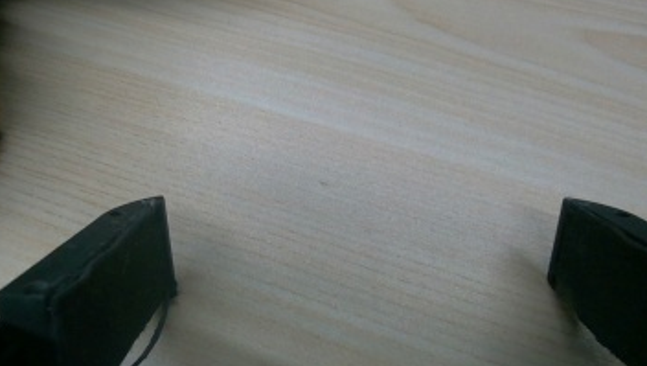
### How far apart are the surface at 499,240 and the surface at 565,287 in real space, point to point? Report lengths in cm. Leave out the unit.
2.1

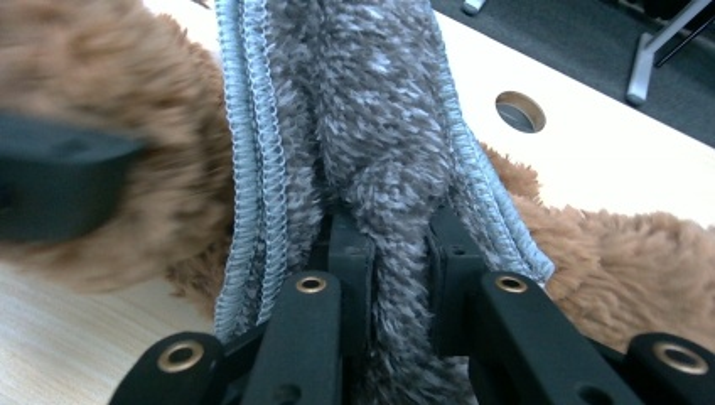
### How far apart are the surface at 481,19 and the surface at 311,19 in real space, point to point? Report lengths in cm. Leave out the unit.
163.3

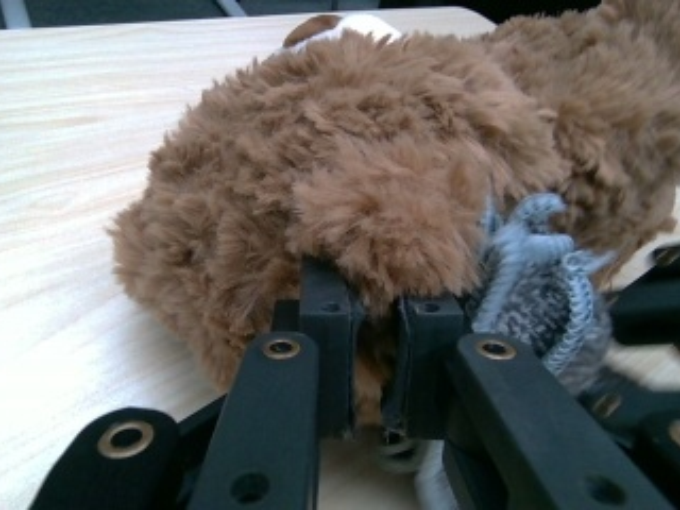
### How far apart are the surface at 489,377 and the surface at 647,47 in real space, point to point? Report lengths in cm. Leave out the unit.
13.8

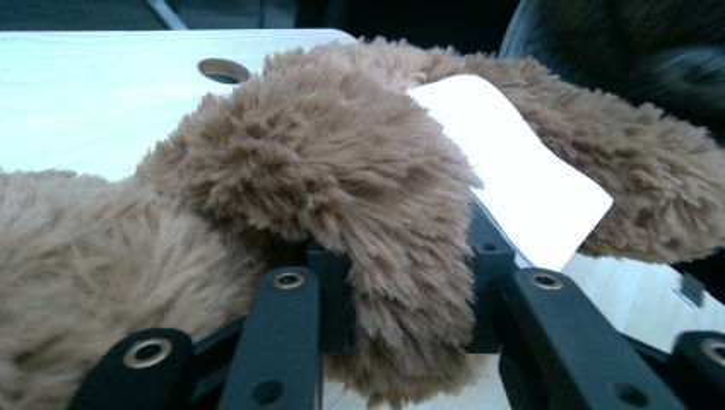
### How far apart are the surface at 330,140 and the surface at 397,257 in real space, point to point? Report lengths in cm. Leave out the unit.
3.0

